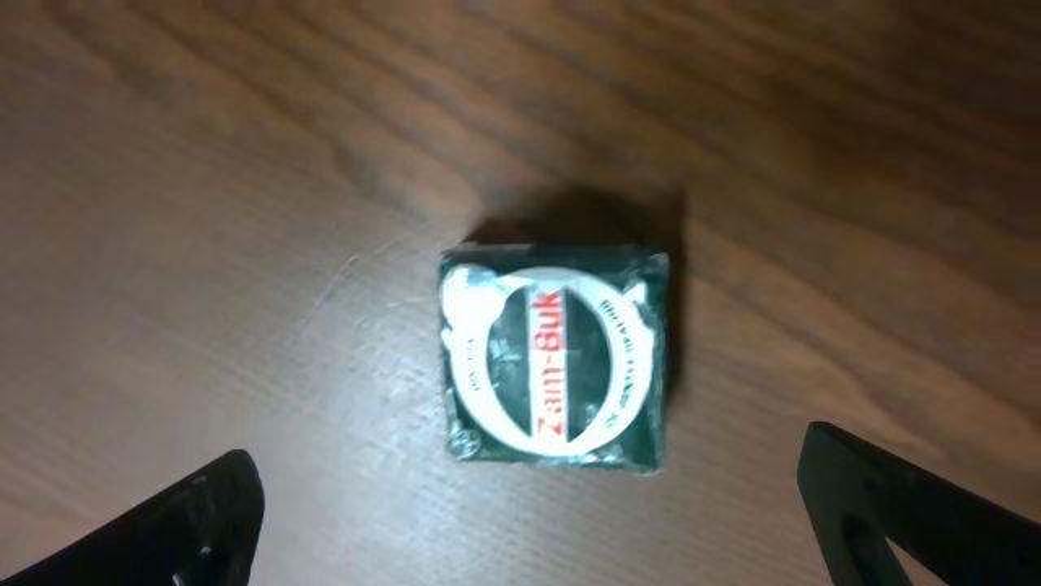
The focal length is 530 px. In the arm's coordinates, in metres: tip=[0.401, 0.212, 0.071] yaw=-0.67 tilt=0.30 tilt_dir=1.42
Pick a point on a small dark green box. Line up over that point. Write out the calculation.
Small dark green box: pixel (550, 310)
Going straight down, the gripper lands at: (547, 381)
Error right in the image: about 0.001 m
Error up in the image: about 0.021 m
Image right, in the arm's axes = (cos(yaw), sin(yaw)) = (cos(-0.67), sin(-0.67)) = (0.784, -0.621)
Image up, in the arm's axes = (-sin(yaw), cos(yaw)) = (0.621, 0.784)
Move = error right * image right + error up * image up = 0.001 * (0.784, -0.621) + 0.021 * (0.621, 0.784) = (0.014, 0.016) m
Goal = tip + move = (0.401, 0.212) + (0.014, 0.016) = (0.415, 0.228) m
Length of the move = sqrt(0.014^2 + 0.016^2) = 0.021 m
Lined up before moving (within 0.02 m)? 0.021 >= 0.02, so no
